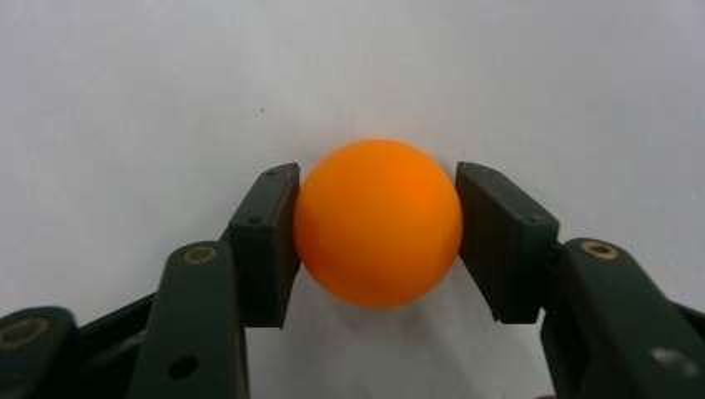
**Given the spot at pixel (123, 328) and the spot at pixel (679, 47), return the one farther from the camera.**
spot at pixel (679, 47)

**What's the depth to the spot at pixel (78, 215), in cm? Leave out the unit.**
10.8

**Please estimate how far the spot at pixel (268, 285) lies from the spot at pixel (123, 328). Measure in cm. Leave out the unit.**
2.7

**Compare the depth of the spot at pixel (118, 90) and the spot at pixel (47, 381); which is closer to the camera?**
spot at pixel (47, 381)

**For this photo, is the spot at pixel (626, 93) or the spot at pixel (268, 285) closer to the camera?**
spot at pixel (268, 285)

